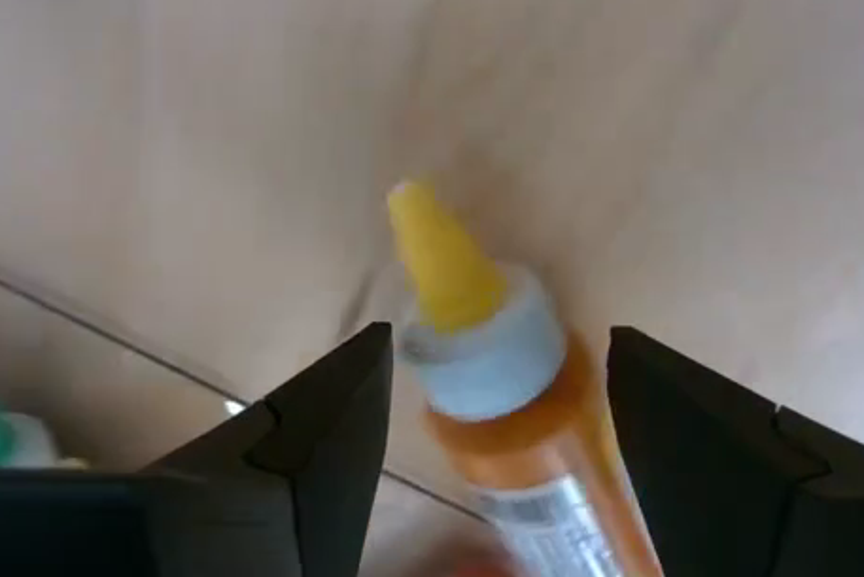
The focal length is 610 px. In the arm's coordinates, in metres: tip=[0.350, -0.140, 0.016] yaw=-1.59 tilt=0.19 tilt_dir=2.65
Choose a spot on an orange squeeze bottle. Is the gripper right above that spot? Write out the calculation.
Orange squeeze bottle: at (530, 447)
Where the gripper would land: (497, 351)
Offset right in the picture ≈ 0.007 m
Offset up in the picture ≈ -0.017 m
Picture right, in the arm's axes = (cos(yaw), sin(yaw)) = (cos(-1.59), sin(-1.59)) = (-0.019, -1.000)
Picture up, in the arm's axes = (-sin(yaw), cos(yaw)) = (1.000, -0.019)
Move = offset right * picture right + offset up * picture up = 0.007 * (-0.019, -1.000) + (-0.017) * (1.000, -0.019) = (-0.017, -0.007) m
New position = tip + move = (0.350, -0.140) + (-0.017, -0.007) = (0.333, -0.147) m
Length of the move = sqrt((-0.017)^2 + (-0.007)^2) = 0.018 m
Lined up (within 0.02 m)? 0.018 < 0.02, so yes
